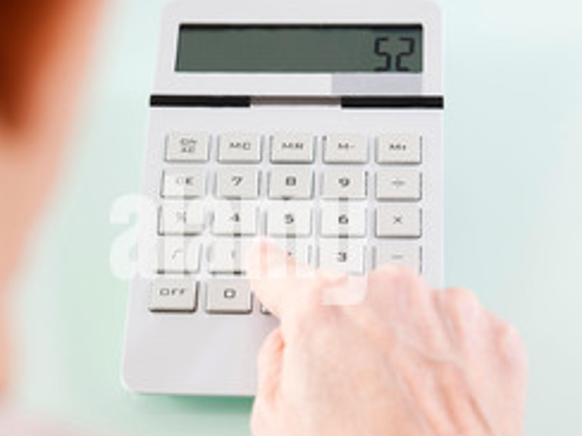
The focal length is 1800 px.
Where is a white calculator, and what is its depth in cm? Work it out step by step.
Pixel: (280, 172)
Edges: (137, 391), (389, 1)
Size in pixels = √((389 − 137)² + (391 − 1)²) = 464 px
Real size ≈ 16.7 cm
Depth = focal length × real size / size in pixels = 1800 × 16.7 / 464 = 64.8 cm
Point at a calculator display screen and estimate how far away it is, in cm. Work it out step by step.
Pixel: (301, 48)
Edges: (180, 48), (420, 48)
Size in pixels = 420 − 180 = 240 px
Real size ≈ 9.0 cm
Depth = focal length × real size / size in pixels = 1800 × 9.0 / 240 = 67.5 cm
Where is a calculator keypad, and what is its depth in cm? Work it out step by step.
Pixel: (280, 206)
Edges: (156, 239), (423, 179)
Size in pixels = √((423 − 156)² + (239 − 179)²) = 274 px
Real size ≈ 9.6 cm
Depth = focal length × real size / size in pixels = 1800 × 9.6 / 274 = 63.1 cm
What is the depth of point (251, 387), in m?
0.60
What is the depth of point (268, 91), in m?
0.66
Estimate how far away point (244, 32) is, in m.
0.67
